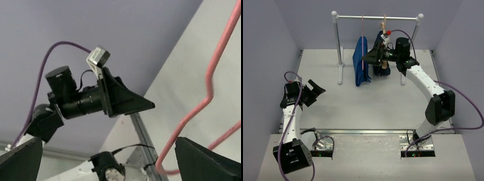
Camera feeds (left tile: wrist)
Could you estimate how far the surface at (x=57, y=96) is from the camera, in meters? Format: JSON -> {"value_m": 0.483}
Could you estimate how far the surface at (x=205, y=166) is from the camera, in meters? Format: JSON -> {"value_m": 0.102}
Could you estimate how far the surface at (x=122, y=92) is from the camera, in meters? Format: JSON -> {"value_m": 0.445}
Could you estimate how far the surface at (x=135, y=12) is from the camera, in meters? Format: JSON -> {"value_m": 0.681}
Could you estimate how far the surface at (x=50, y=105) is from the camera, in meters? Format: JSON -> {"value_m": 0.495}
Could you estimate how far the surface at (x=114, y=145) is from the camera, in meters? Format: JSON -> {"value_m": 0.870}
